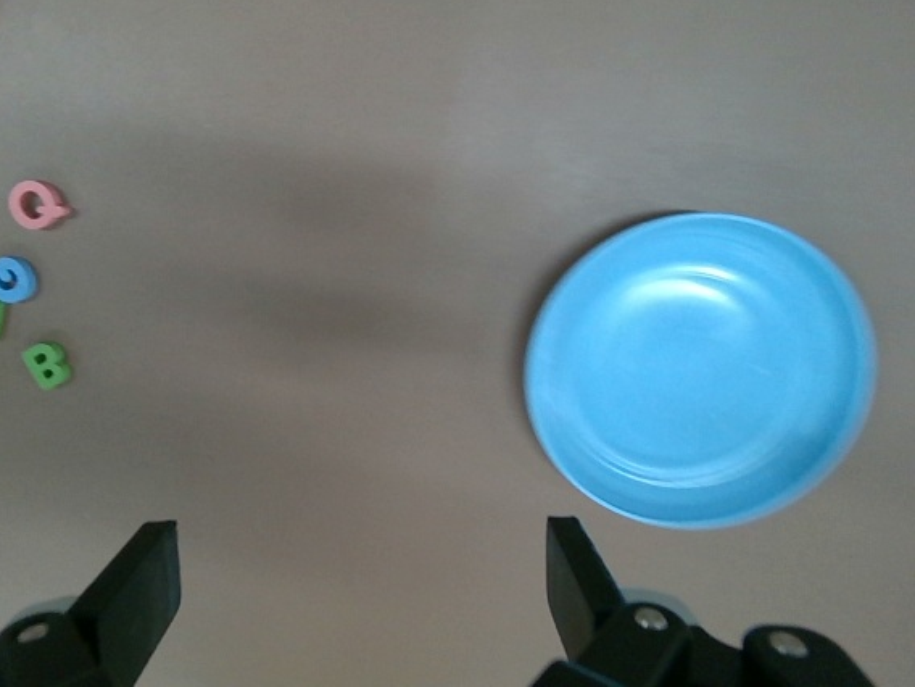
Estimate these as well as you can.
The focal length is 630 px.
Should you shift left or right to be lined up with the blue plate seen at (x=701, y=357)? right
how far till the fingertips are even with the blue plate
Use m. 0.223 m
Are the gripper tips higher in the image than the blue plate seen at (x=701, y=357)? no
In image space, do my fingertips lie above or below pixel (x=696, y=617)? above
